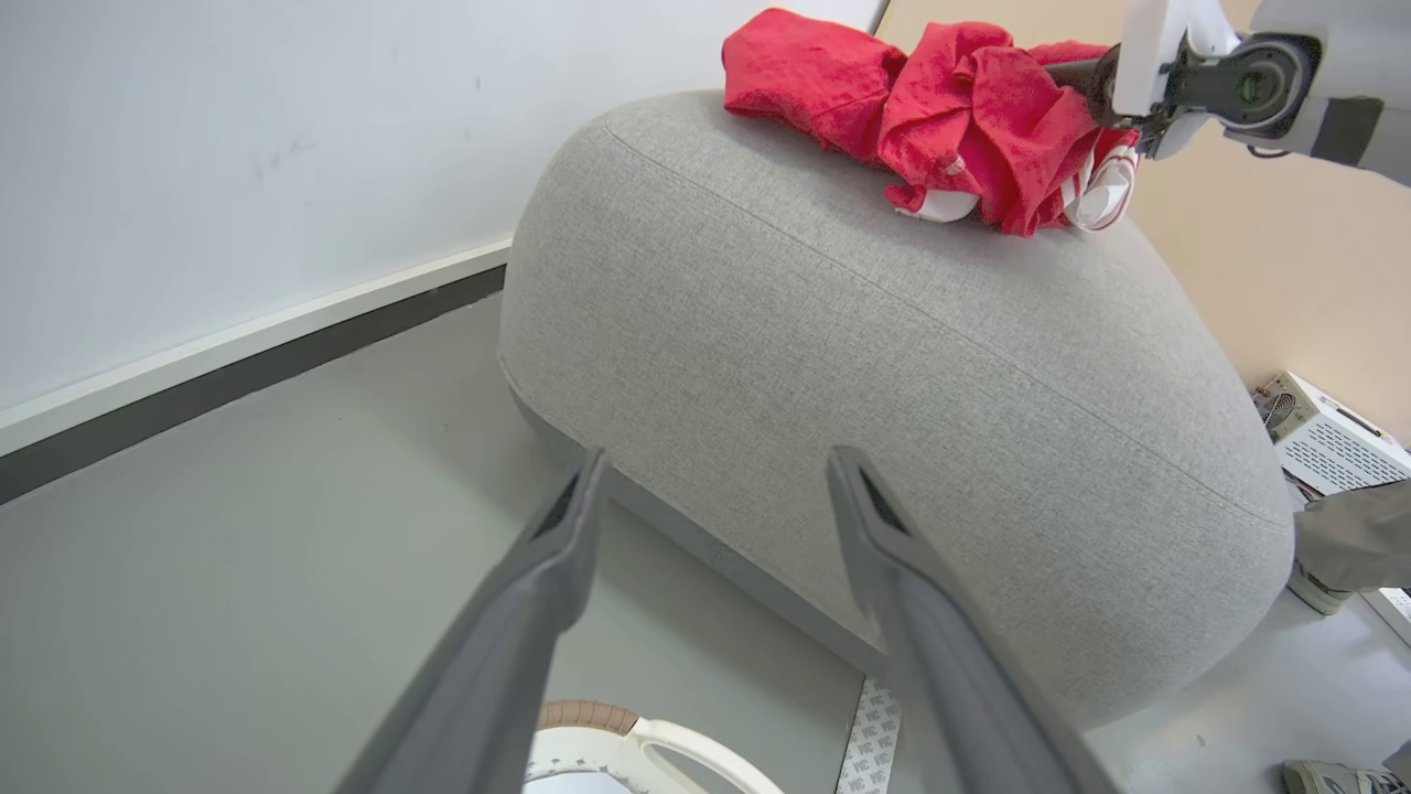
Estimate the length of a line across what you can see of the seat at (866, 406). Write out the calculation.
True size: about 53.4 cm
Opposite edges: (501, 293), (1289, 538)
Apparent size = sqrt((1289 - 501)^2 + (538 - 293)^2) = 825 px
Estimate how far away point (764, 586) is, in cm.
42.9
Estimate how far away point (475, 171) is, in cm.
57.0
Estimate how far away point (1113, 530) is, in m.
0.290
